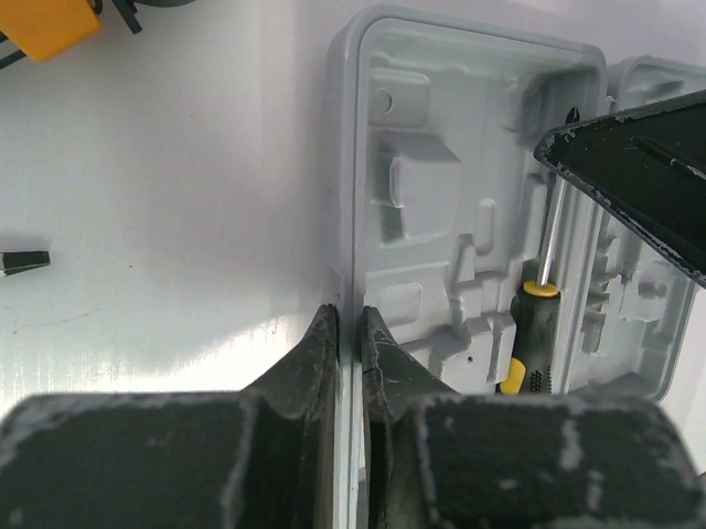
Does the surface at (606, 121) appear closer to the camera than the surface at (627, 18) in this picture? Answer yes or no. -> yes
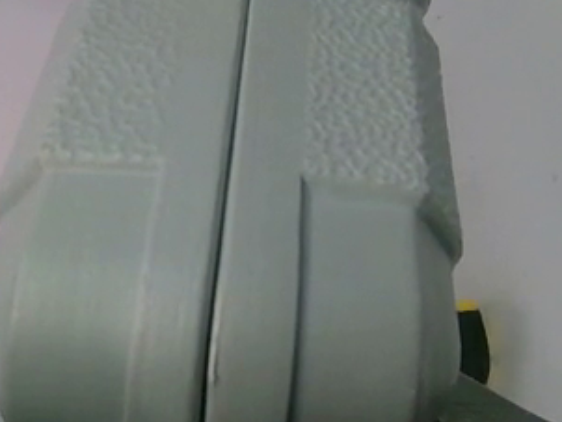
Does the surface at (56, 19) appear closer to the camera than the surface at (239, 131) in this picture? Answer yes or no. -> no
